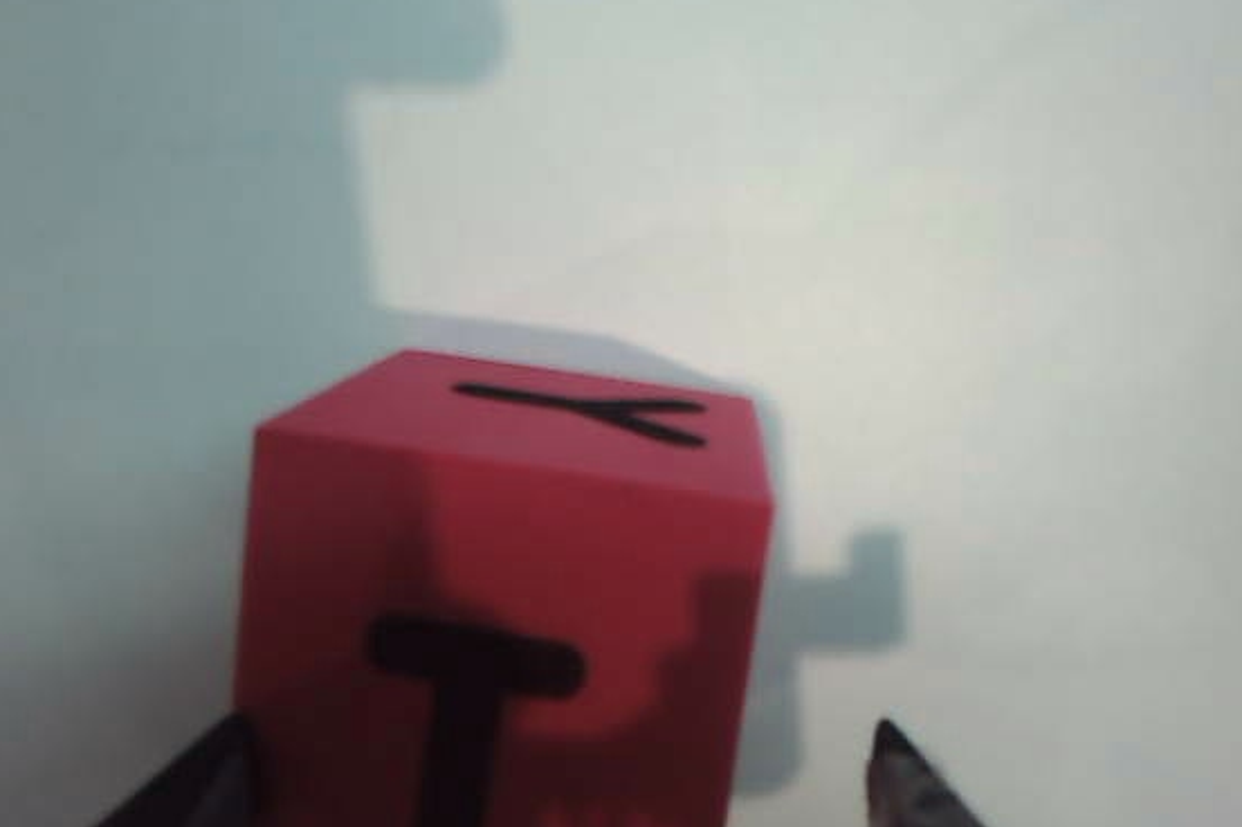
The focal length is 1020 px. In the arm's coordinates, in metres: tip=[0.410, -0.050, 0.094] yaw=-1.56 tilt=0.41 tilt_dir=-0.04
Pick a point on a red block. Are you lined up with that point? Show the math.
Red block: pixel (510, 509)
Spot straight below the gripper: (557, 753)
Gap right in the image ≈ -0.005 m
Gap up in the image ≈ 0.023 m
Image right, in the arm's axes = (cos(yaw), sin(yaw)) = (cos(-1.56), sin(-1.56)) = (0.011, -1.000)
Image up, in the arm's axes = (-sin(yaw), cos(yaw)) = (1.000, 0.011)
Move = gap right × image right + gap up × image up = -0.005 × (0.011, -1.000) + 0.023 × (1.000, 0.011) = (0.023, 0.005) m
New position = tip + move = (0.410, -0.050) + (0.023, 0.005) = (0.433, -0.045) m
Length of the move = √(0.023² + 0.005²) = 0.024 m
Lined up (within 0.02 m)? 0.024 ≥ 0.02, so no
